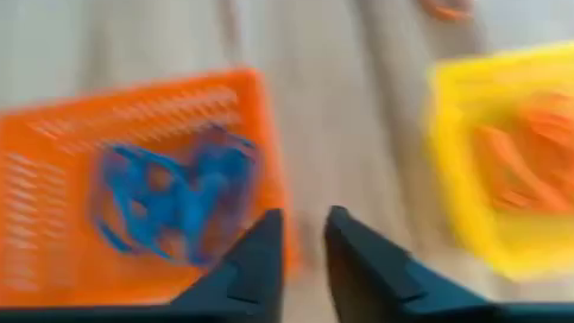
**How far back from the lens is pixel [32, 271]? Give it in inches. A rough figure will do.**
It's 8 in away.

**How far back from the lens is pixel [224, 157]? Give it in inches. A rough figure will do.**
It's 9 in away.

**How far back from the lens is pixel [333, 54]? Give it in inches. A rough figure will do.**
It's 11 in away.

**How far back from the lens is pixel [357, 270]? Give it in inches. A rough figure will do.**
It's 3 in away.

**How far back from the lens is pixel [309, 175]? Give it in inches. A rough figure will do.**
It's 10 in away.

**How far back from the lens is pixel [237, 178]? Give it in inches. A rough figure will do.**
It's 9 in away.

